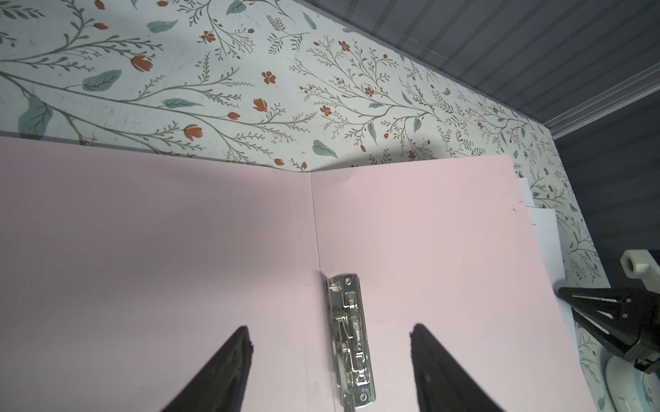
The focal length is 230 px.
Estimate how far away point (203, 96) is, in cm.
22.6
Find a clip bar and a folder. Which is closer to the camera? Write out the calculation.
Clip bar: pixel (351, 342), depth ≈ 20.1 cm
Folder: pixel (161, 232), depth ≈ 17.6 cm
Comparison: 17.6 < 20.1
Closer: folder
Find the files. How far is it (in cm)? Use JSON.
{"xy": [542, 228], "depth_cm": 42.3}
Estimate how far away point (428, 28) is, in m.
0.412
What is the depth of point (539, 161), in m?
0.514
